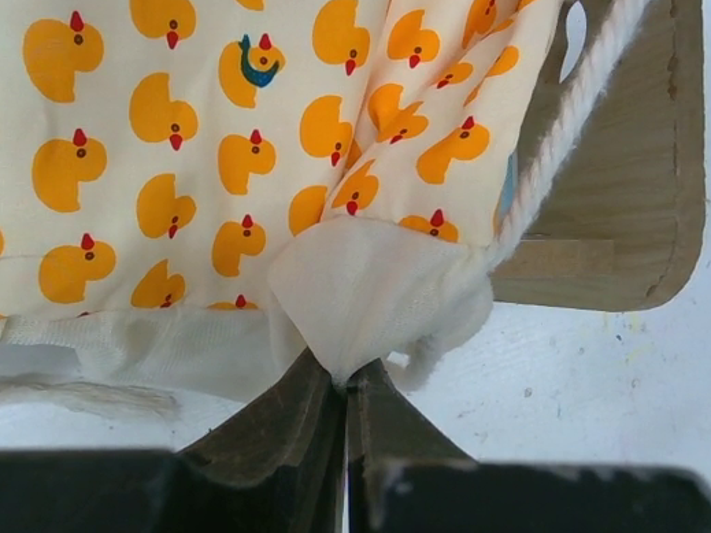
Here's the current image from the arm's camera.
* **distance camera to the surface at (618,226):** 20.1 centimeters
* **the surface at (602,406) depth estimate:** 35.3 centimeters
* **larger camera distance the surface at (691,432) or the surface at (681,188):** the surface at (691,432)
* **direct distance the surface at (156,361)–the surface at (681,188):** 16.0 centimeters
